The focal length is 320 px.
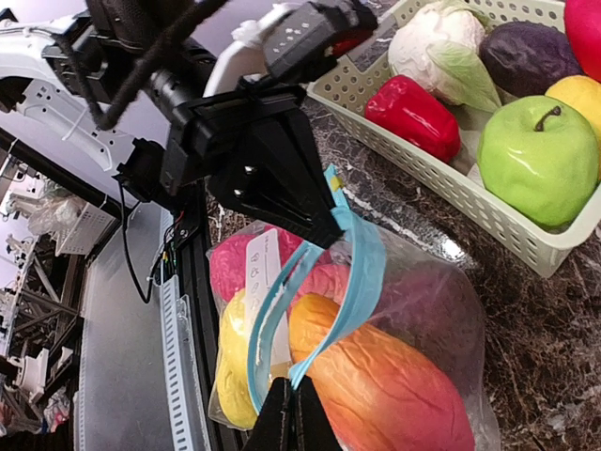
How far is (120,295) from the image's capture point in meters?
0.59

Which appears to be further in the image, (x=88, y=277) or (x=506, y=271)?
(x=88, y=277)

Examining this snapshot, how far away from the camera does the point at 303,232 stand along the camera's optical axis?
0.19 meters

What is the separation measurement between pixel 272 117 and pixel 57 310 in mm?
3705

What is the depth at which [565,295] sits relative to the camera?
0.16 meters

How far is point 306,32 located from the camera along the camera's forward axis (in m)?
0.12

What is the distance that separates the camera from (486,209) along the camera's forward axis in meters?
0.18

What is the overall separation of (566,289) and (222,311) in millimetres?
281

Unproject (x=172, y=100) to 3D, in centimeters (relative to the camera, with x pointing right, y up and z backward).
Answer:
(-7.2, 7.6, -17.6)

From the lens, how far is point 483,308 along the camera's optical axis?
0.655 ft

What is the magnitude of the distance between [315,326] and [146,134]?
0.66 m

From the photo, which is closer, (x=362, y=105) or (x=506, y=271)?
(x=506, y=271)

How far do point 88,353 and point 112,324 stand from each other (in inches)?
5.22

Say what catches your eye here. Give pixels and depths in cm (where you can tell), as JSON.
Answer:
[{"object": "green apple", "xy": [535, 160], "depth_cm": 12.2}, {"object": "strip", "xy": [362, 272]}]

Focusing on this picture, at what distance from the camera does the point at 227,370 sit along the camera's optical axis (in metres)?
0.25

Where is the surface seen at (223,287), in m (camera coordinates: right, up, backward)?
(-0.062, -0.056, -0.285)

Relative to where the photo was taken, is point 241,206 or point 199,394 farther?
point 199,394

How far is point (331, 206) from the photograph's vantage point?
18.1cm
